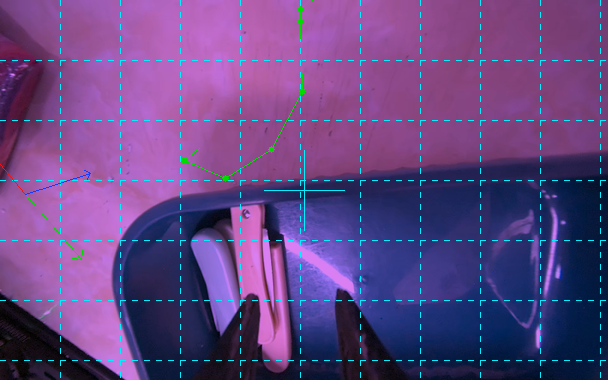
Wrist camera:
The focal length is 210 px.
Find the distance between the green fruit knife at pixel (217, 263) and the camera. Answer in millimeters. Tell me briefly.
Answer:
Estimated at 136 mm.
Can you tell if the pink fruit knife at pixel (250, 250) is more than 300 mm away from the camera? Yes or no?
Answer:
no
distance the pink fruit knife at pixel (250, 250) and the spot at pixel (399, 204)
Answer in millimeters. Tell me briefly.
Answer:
~97 mm
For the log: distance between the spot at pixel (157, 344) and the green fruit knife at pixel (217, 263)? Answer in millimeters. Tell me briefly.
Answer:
I get 46 mm.
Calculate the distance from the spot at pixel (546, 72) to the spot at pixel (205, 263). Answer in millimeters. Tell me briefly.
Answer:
It comes to 216 mm.
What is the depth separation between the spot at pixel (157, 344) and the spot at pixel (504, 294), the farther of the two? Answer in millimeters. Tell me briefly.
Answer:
25 mm farther.
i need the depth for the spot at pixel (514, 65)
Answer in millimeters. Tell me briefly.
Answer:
Looks like 111 mm.
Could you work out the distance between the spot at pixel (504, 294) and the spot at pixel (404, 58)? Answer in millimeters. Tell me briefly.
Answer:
That's roughly 151 mm.
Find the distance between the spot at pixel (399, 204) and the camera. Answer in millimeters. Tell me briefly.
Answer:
134 mm, roughly.
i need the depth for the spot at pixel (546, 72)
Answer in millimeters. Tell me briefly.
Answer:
The camera is 110 mm from the spot at pixel (546, 72).
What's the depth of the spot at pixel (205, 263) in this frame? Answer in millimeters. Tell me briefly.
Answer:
I'd say 138 mm.
